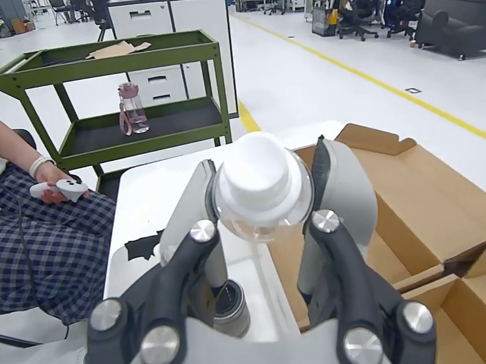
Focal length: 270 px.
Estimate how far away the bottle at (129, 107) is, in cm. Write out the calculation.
True size ≈ 21.6 cm
Endpoints: (125, 82), (135, 133)
Size in the image = √((135 − 125)² + (133 − 82)²) = 52 px
Depth = focal length × true size / size in the image = 270 × 21.6 / 52 = 112.2 cm
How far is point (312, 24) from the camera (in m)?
4.372
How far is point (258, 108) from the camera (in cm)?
223.3
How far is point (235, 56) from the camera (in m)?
3.412
